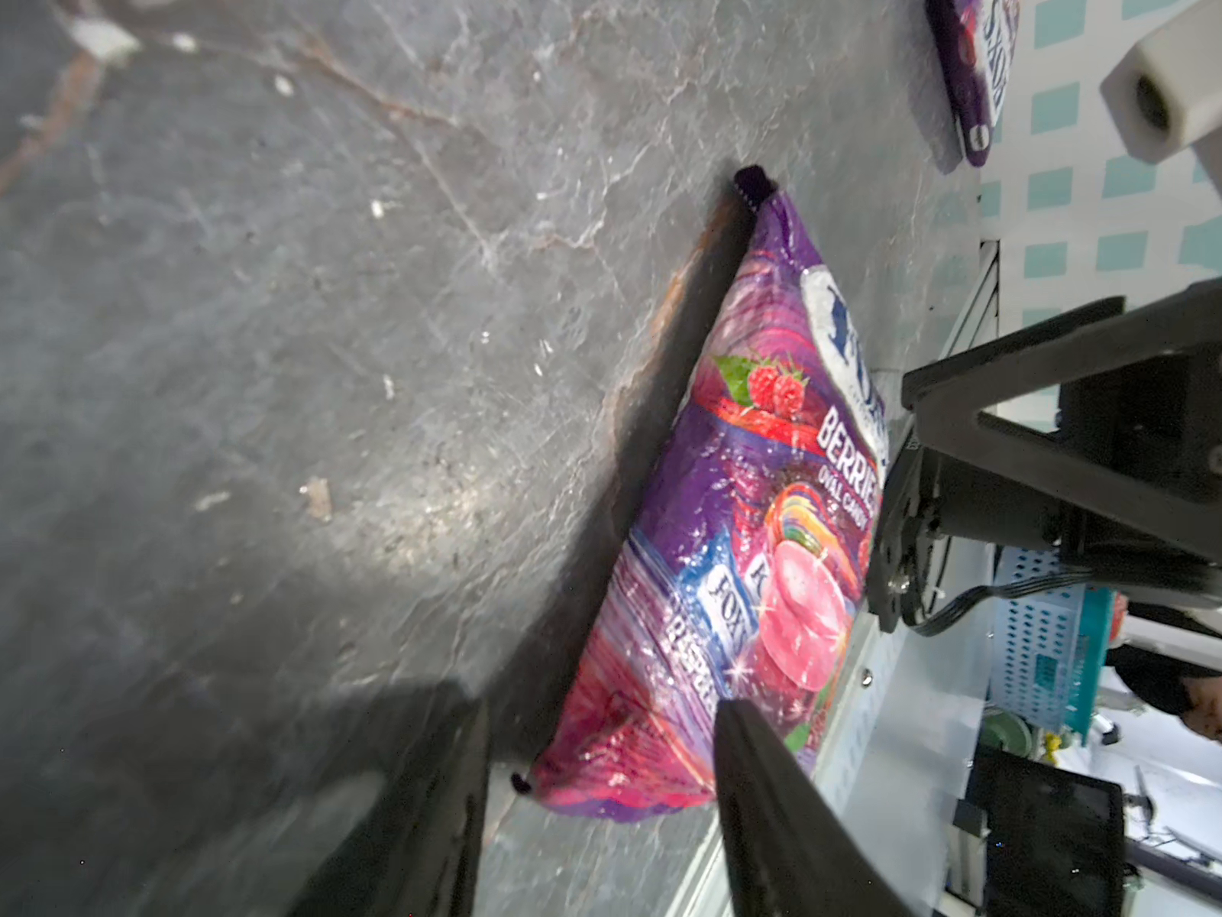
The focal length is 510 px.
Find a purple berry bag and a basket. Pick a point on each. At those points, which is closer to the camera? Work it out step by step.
Purple berry bag: pixel (728, 613), depth: about 11.5 cm
Basket: pixel (1054, 625), depth: about 56.6 cm
Comparison: 11.5 < 56.6
Answer: purple berry bag
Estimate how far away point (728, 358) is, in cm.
12.9
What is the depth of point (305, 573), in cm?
7.4
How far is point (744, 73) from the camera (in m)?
0.148
